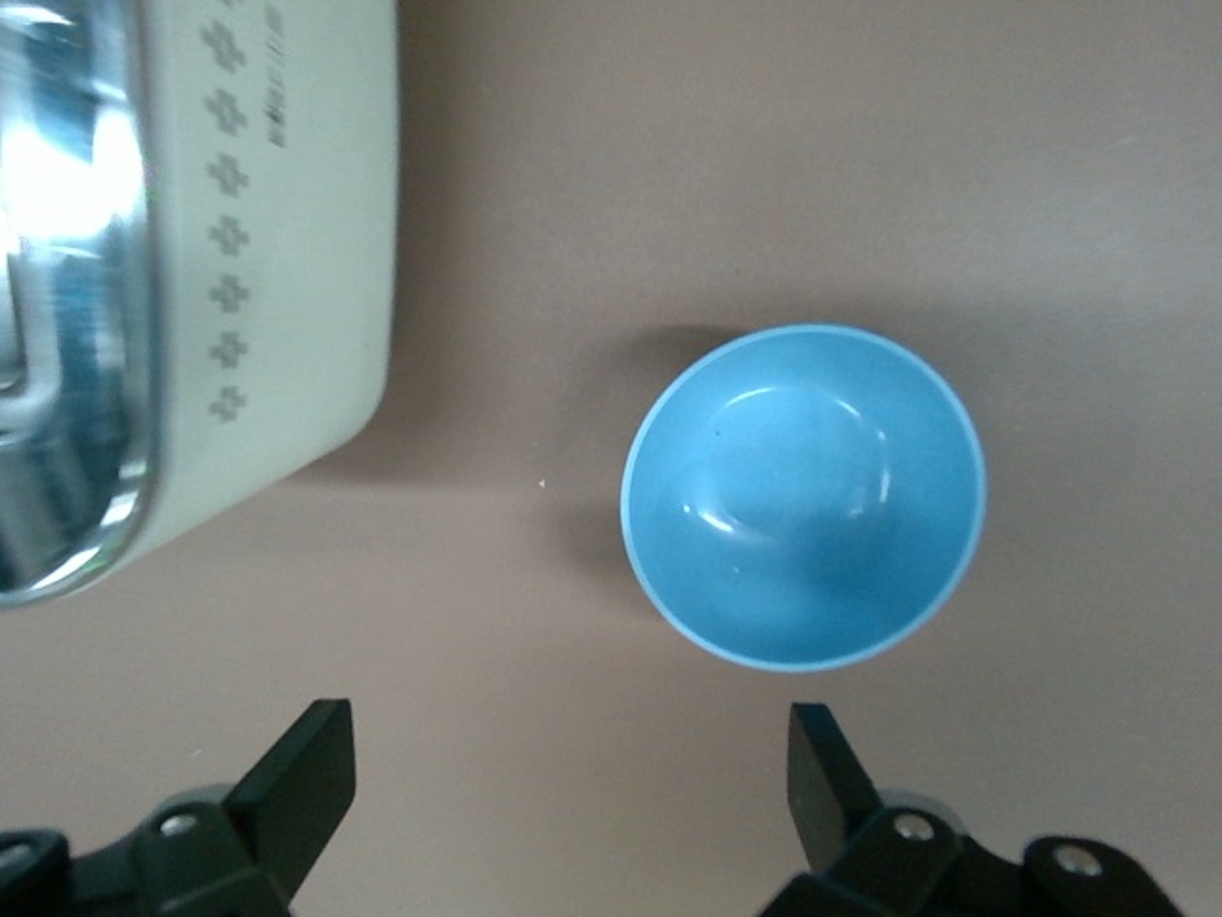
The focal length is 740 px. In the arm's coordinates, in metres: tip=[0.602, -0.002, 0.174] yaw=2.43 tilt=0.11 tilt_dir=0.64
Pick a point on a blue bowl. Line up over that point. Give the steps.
Blue bowl: pixel (804, 495)
Going straight down, the gripper lands at: (603, 528)
Gap right in the image ≈ 0.088 m
Gap up in the image ≈ 0.015 m
Image right, in the arm's axes = (cos(yaw), sin(yaw)) = (cos(2.43), sin(2.43)) = (-0.757, 0.653)
Image up, in the arm's axes = (-sin(yaw), cos(yaw)) = (-0.653, -0.757)
Move = gap right × image right + gap up × image up = 0.088 × (-0.757, 0.653) + 0.015 × (-0.653, -0.757) = (-0.076, 0.046) m
New position = tip + move = (0.602, -0.002) + (-0.076, 0.046) = (0.526, 0.044) m
Length of the move = √((-0.076)² + 0.046²) = 0.089 m
Lined up to begin with (within 0.02 m)? 0.089 ≥ 0.02, so no
